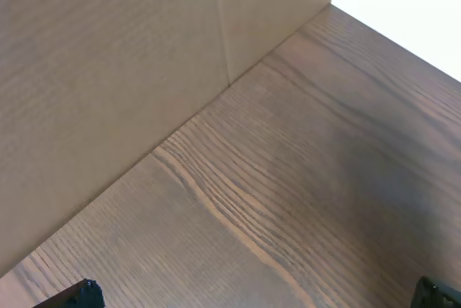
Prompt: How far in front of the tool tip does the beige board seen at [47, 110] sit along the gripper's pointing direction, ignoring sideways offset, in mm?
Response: Approximately 181 mm.

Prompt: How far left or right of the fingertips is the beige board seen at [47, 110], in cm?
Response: Left: 15.9 cm.

